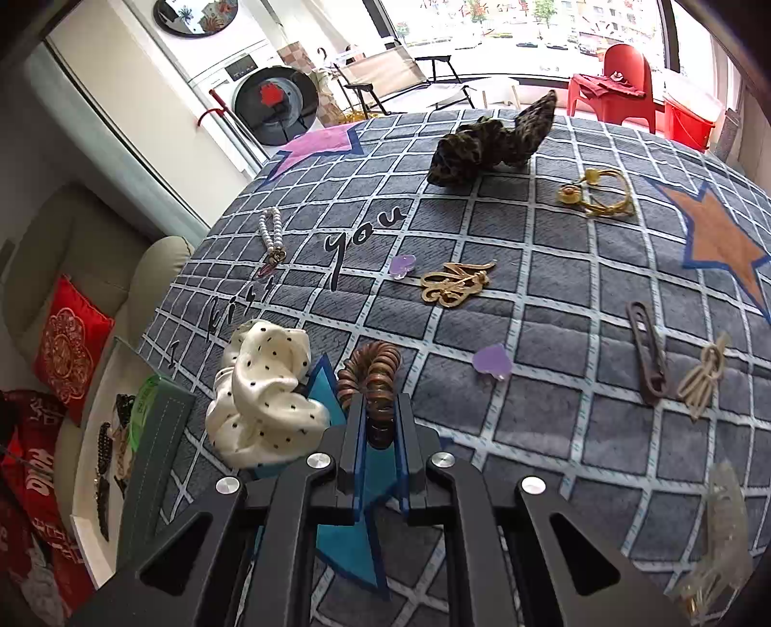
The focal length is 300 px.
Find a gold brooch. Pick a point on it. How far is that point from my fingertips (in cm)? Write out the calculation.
Where the fingertips would meet: pixel (379, 411), depth ≈ 12.9 cm
Gold brooch: pixel (456, 284), depth ≈ 16.1 cm
Ahead = object depth − fingertip depth = 16.1 − 12.9 = 3.2 cm
Right of the fingertips ≈ 4.3 cm
Down from the fingertips ≈ -6.2 cm
Straight-line distance = √(ahead² + right² + down²) = √(3.2² + 4.3² + (-6.2)²) = 8.2 cm
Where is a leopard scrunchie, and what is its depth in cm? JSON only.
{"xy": [487, 145], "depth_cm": 16.6}
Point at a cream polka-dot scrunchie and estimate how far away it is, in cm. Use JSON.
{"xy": [263, 390], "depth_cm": 11.8}
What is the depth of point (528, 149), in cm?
15.6
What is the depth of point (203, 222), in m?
0.854
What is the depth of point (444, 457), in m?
0.079
